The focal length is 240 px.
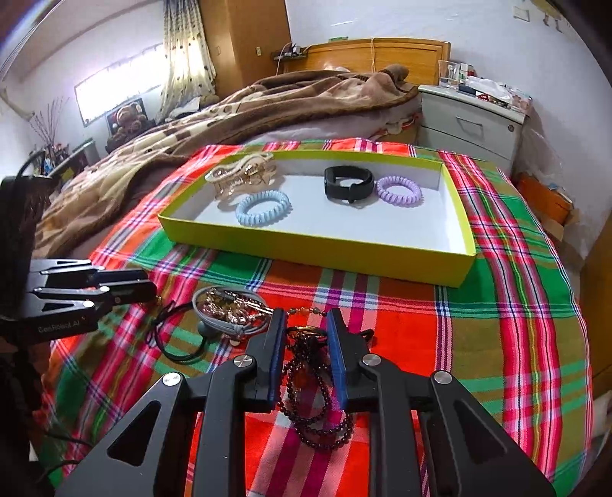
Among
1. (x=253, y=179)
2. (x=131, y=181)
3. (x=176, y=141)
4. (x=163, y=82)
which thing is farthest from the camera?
(x=163, y=82)

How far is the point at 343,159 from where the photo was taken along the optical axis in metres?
0.257

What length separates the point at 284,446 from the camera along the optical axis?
0.308 feet

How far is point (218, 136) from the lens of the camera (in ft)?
1.710

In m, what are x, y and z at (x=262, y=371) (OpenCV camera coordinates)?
(-0.014, 0.039, 0.072)

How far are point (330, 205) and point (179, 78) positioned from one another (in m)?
2.638

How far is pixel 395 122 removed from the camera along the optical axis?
2.342 ft

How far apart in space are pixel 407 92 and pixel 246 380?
99.0cm

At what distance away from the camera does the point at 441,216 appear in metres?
0.201

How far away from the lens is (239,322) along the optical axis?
140 millimetres

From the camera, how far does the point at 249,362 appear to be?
7.3cm

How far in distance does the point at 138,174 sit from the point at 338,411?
59.1cm

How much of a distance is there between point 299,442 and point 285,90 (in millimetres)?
1435

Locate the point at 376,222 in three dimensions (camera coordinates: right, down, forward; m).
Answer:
(0.066, -0.031, 0.204)

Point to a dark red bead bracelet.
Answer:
(310,386)

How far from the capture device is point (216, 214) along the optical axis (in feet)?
0.811

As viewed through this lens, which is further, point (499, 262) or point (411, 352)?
point (499, 262)

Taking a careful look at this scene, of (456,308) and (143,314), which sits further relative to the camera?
(143,314)
